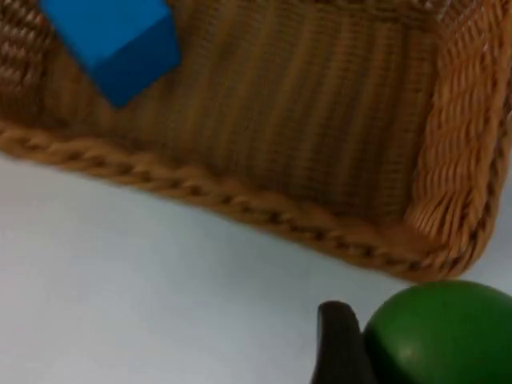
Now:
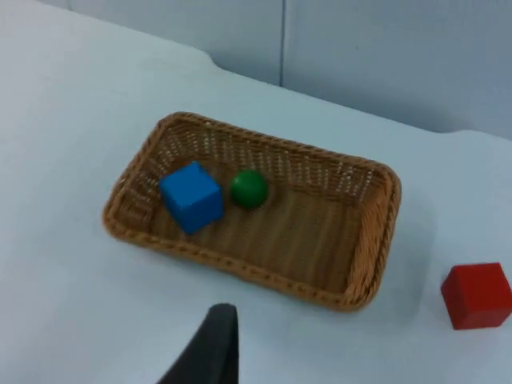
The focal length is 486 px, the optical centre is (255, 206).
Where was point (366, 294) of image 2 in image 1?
[470, 247]
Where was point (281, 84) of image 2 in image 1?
out of view
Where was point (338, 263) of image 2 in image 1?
[395, 152]
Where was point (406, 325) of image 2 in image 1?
[509, 256]
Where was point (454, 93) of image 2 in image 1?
out of view
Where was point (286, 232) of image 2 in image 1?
[298, 93]
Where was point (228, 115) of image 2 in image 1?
out of view
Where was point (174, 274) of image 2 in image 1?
[101, 184]
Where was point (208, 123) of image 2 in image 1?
out of view
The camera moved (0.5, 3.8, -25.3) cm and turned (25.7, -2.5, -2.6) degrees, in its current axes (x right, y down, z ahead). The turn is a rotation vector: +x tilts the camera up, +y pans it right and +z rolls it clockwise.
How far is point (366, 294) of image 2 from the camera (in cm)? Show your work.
Match in image 1: (470, 247)
Lens distortion: small
With the camera's turn undone = (470, 247) rotated by (-25.7, 2.5, 2.6) degrees = (526, 510)
Disparity in y = 510 - 294 = 216 px
Pixels from centre = 510 - 206 = 304 px
Depth = (focal length × move down - pixels from centre × move ahead) / disparity = (486 × 3.8 - 304 × (-25.3)) / 216 = (1846.8 - (-7691.2)) / 216 = 9538 / 216 = 44.2 cm
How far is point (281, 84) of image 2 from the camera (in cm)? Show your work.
Match in image 1: out of view, so can't triangulate
Depth ≈ 75.7 cm
